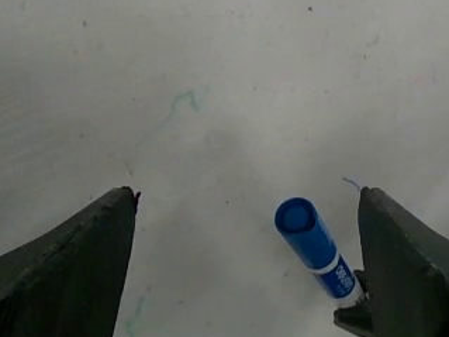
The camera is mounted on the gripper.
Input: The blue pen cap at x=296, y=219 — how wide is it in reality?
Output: 1.4 centimeters
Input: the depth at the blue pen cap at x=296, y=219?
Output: 19.1 centimeters
